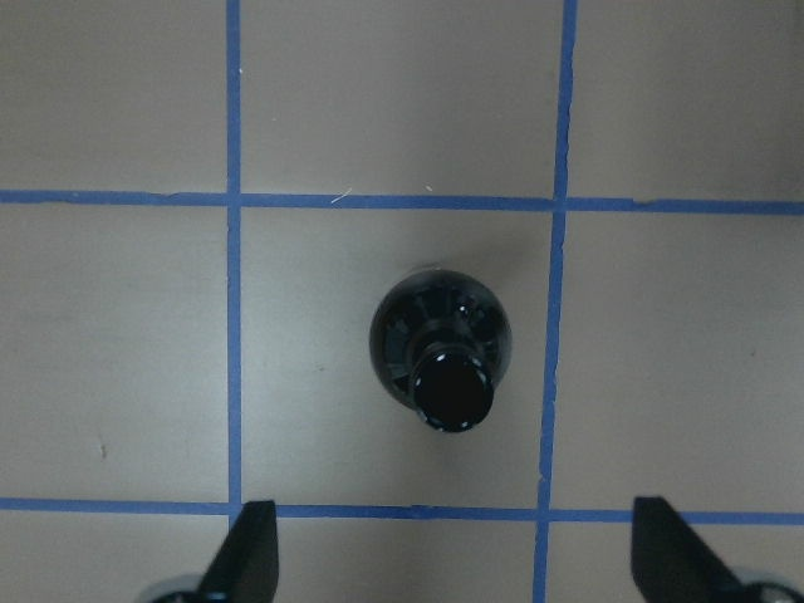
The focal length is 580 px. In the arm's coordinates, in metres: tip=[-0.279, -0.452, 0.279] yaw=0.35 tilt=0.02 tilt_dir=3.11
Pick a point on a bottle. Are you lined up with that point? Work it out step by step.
Bottle: at (431, 317)
Going straight down, the gripper lands at: (427, 342)
Offset right in the image ≈ -0.001 m
Offset up in the image ≈ 0.040 m
Image right, in the arm's axes = (cos(yaw), sin(yaw)) = (cos(0.35), sin(0.35)) = (0.939, 0.343)
Image up, in the arm's axes = (-sin(yaw), cos(yaw)) = (-0.343, 0.939)
Move = offset right × image right + offset up × image up = -0.001 × (0.939, 0.343) + 0.040 × (-0.343, 0.939) = (-0.015, 0.037) m
Target = tip + move = (-0.279, -0.452) + (-0.015, 0.037) = (-0.294, -0.415) m
Length of the move = √((-0.015)² + 0.037²) = 0.040 m
Lined up (within 0.02 m)? 0.040 ≥ 0.02, so no
